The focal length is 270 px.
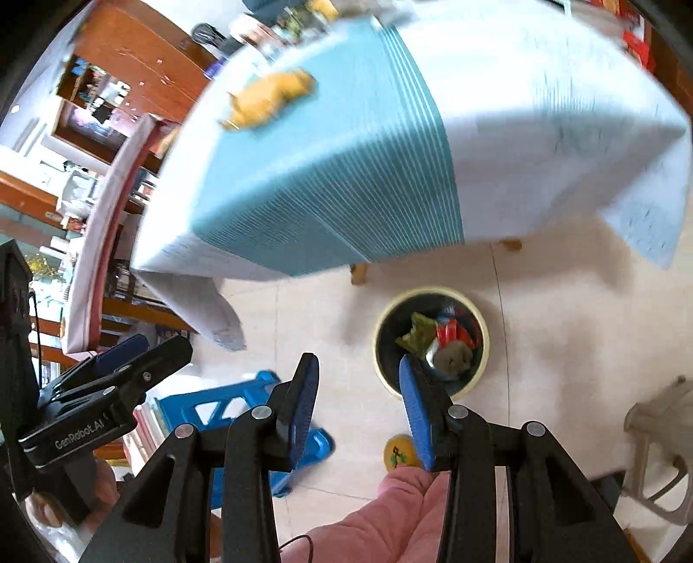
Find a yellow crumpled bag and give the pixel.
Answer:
(269, 102)

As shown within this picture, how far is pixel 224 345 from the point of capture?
1.482 ft

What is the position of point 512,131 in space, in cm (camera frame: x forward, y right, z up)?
(11.2, 8.9, 9.6)

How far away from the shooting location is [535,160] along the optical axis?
0.431 ft

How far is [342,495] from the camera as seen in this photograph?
0.727 meters

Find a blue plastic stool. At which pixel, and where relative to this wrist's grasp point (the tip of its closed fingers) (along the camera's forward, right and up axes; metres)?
(182, 409), offset (0.429, -0.481, -0.266)

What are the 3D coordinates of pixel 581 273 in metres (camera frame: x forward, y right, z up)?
(0.572, 0.647, 0.073)

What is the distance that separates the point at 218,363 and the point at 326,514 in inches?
32.15

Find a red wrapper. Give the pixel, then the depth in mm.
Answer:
(451,334), 664 mm

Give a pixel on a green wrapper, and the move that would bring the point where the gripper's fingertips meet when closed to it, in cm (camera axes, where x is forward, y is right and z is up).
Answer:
(417, 334), offset (53.6, 14.8, -5.8)

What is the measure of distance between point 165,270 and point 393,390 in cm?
46.4

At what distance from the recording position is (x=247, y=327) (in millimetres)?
1050

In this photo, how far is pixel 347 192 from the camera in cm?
17.6

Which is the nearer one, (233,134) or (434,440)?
(434,440)

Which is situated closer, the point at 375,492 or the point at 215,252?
the point at 215,252

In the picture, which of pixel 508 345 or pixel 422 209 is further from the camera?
pixel 508 345

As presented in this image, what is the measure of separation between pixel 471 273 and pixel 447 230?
1.811ft

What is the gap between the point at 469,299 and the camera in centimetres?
71.3

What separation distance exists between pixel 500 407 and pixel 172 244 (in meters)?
0.775

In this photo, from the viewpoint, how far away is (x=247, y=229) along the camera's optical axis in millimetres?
212

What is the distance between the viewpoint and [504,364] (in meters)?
0.630
